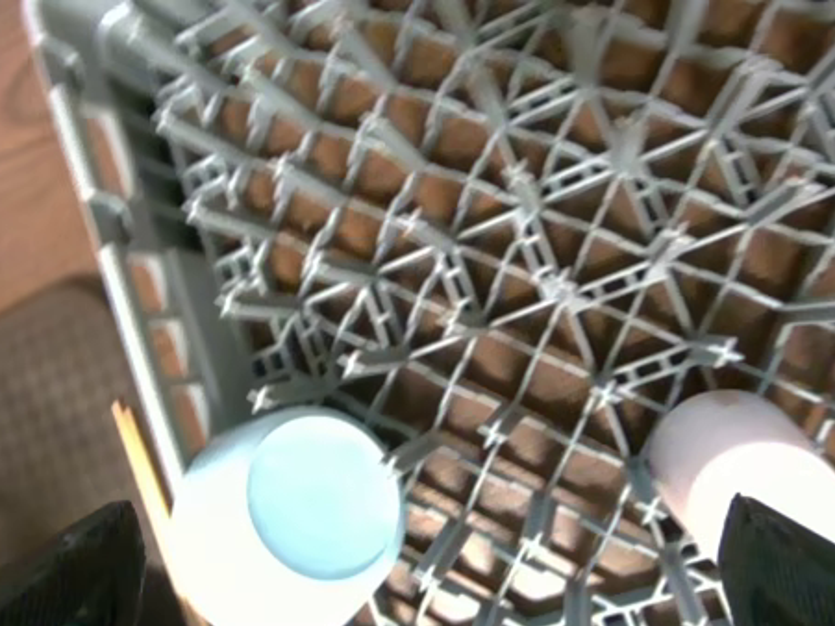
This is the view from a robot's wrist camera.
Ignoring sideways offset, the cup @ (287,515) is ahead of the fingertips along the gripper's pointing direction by 14.5 centimetres.
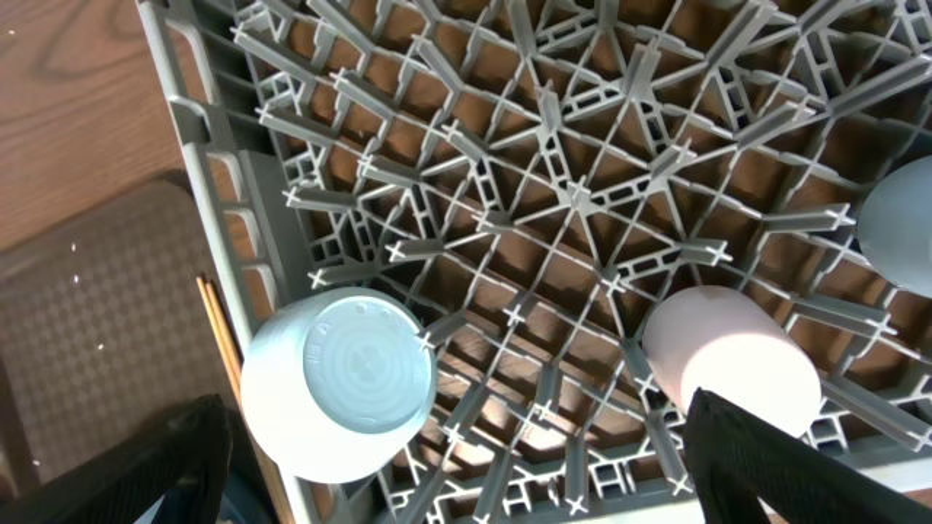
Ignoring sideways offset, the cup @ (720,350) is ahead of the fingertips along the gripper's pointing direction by 10.7 centimetres.
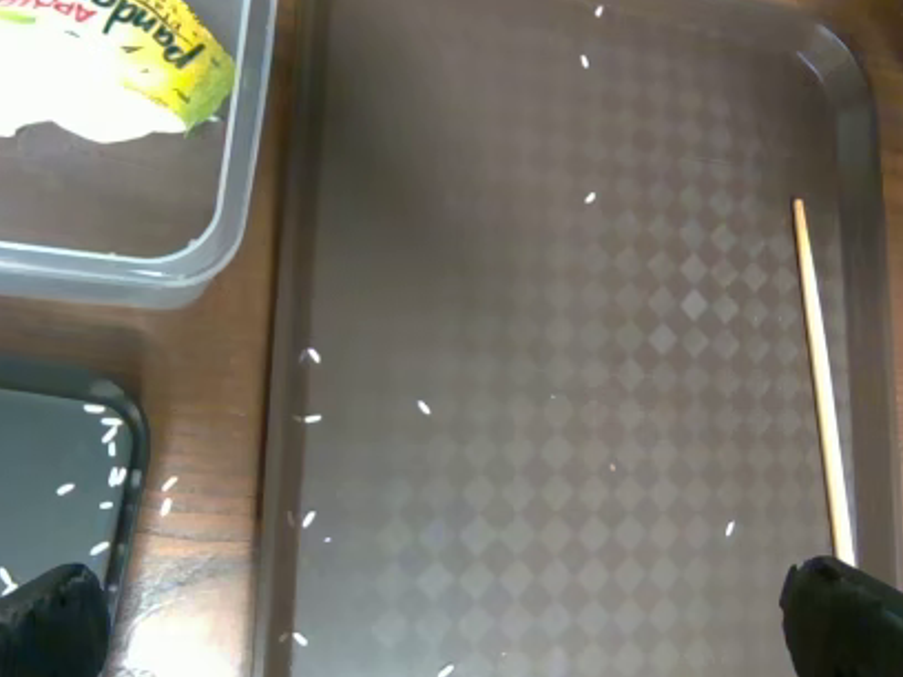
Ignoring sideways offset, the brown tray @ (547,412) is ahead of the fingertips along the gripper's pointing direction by 19.9 centimetres.
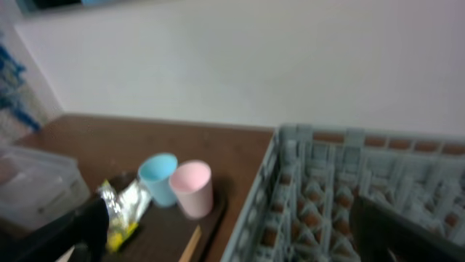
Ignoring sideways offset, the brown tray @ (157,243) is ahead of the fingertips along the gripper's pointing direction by 21.8 centimetres.
